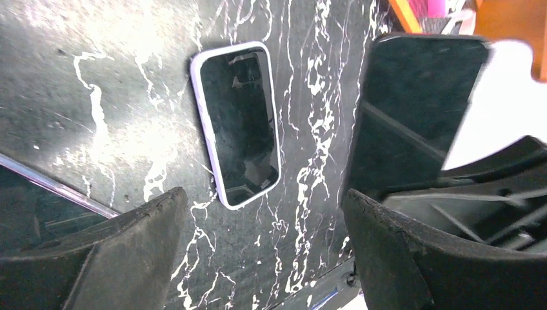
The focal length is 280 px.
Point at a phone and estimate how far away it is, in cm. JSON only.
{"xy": [230, 69], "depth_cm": 23.2}
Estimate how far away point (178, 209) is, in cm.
13.2
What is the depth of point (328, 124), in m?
0.362
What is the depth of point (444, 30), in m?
0.455
